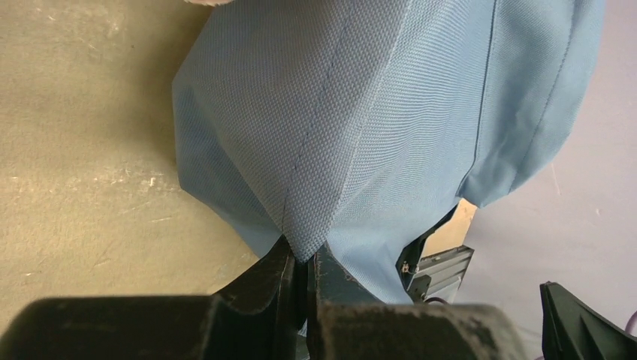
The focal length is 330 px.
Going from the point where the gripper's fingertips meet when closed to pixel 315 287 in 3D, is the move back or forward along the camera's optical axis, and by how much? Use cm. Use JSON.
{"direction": "back", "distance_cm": 6.7}

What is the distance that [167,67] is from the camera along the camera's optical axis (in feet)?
0.57

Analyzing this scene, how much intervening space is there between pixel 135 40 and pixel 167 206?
0.10 metres

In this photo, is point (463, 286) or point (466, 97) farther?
point (463, 286)

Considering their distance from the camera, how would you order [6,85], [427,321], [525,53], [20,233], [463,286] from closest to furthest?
[427,321] < [6,85] < [20,233] < [525,53] < [463,286]

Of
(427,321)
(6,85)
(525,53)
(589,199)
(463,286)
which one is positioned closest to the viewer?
(427,321)

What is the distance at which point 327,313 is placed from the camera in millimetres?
33

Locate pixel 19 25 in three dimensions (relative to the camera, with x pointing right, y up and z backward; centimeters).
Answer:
(-12.4, 6.4, -13.2)

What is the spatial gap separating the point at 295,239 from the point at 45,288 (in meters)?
0.15

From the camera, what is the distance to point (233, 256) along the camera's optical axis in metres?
0.25

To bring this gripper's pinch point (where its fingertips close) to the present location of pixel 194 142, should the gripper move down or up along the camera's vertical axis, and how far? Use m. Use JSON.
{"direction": "up", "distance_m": 0.042}

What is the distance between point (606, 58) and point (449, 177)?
50.9cm

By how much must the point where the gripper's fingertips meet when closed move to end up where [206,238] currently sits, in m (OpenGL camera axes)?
(-0.075, -0.016, -0.082)

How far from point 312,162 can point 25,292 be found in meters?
0.17

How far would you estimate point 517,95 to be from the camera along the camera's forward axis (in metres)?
0.24

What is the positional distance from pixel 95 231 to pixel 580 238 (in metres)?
0.70

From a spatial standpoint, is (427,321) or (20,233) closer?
(427,321)

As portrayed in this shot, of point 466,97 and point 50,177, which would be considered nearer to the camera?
point 50,177

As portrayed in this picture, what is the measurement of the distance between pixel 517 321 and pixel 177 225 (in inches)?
26.85

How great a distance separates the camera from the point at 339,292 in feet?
0.25

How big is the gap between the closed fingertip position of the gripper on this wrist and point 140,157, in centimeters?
10.8

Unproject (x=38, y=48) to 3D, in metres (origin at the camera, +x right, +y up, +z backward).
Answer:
(-0.122, 0.057, -0.138)

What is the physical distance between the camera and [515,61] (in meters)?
0.22

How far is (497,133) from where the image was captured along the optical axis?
0.874 feet

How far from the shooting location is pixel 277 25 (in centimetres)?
11.6

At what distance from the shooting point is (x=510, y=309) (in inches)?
25.22

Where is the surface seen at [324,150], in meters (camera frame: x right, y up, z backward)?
(0.000, 0.010, -0.107)
